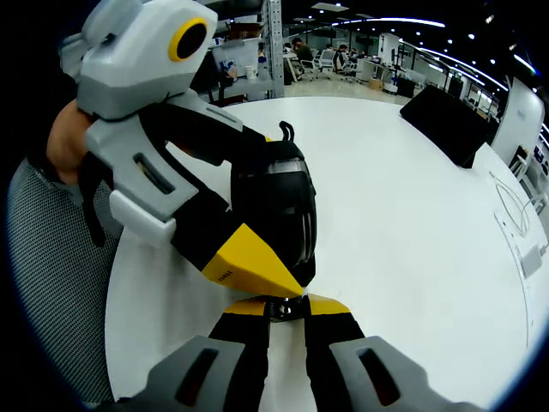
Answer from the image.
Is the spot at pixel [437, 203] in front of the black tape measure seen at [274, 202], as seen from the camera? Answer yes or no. no
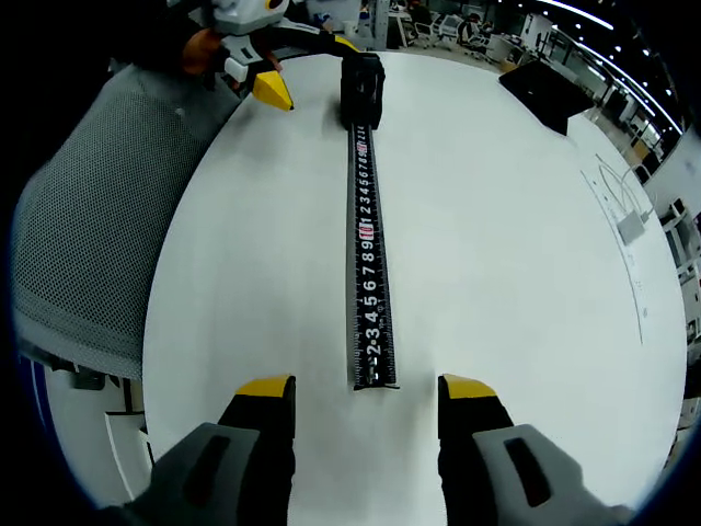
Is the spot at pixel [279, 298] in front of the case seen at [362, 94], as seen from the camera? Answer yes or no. yes
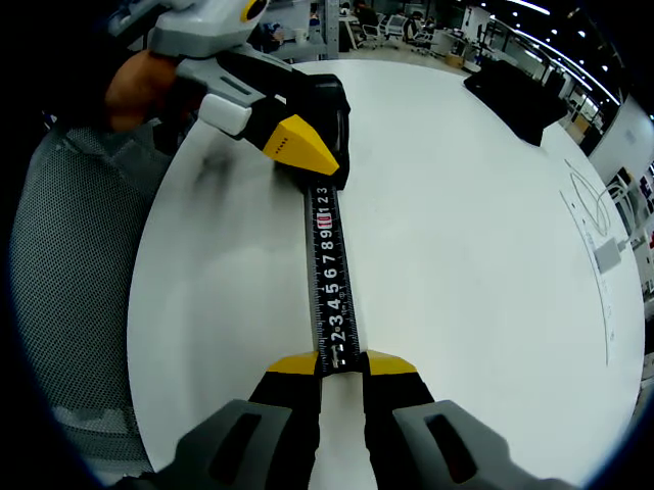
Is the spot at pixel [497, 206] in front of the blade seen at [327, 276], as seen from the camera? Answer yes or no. no
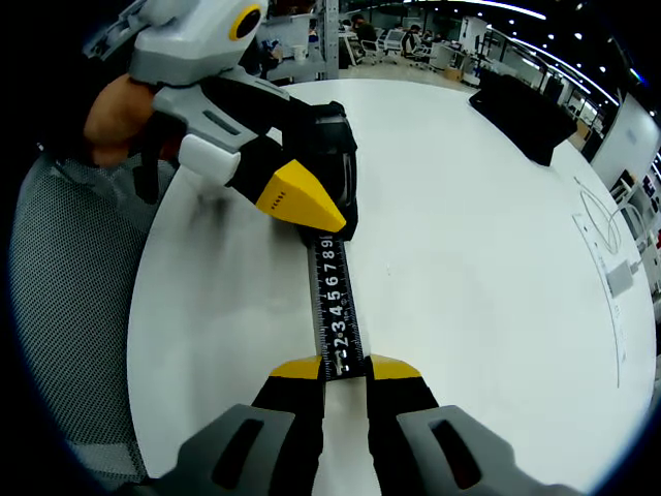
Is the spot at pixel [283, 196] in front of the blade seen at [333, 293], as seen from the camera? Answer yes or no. yes
